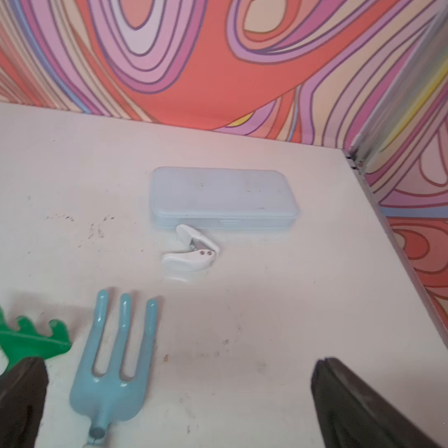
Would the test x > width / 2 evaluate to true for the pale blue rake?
No
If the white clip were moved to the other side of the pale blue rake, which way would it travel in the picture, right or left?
Left
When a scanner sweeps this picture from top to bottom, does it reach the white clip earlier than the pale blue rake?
Yes
